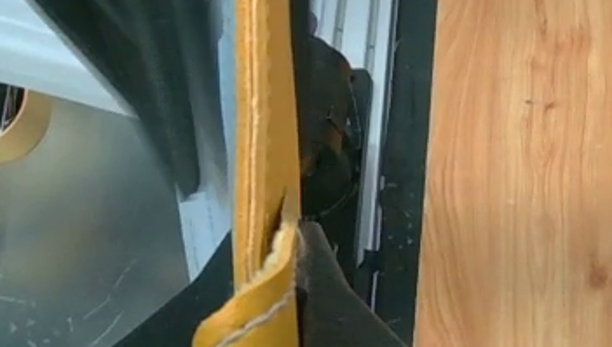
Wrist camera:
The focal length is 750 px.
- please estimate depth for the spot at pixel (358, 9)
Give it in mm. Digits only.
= 634
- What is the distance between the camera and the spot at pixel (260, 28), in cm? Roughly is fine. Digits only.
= 9
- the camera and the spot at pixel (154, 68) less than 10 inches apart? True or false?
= True.
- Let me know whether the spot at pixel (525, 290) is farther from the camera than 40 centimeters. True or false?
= True.
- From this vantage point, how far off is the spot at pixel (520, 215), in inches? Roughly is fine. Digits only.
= 20
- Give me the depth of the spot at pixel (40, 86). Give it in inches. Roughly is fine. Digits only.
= 17
